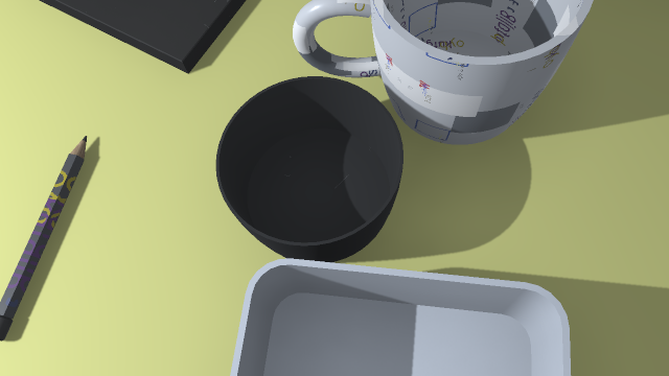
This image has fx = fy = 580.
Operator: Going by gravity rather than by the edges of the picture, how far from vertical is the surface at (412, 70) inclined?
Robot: 2 degrees
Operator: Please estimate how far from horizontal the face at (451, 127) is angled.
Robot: 81 degrees
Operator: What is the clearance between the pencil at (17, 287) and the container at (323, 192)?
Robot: 3.4 in
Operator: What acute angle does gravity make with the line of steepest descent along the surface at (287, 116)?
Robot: 7 degrees
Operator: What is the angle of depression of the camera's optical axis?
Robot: 66 degrees
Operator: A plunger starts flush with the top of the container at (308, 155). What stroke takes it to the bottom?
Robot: 1.6 in
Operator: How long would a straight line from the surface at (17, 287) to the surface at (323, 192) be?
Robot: 5.9 in
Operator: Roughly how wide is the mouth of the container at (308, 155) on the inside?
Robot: 3.1 in
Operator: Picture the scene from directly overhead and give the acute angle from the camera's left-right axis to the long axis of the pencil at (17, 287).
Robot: 76 degrees
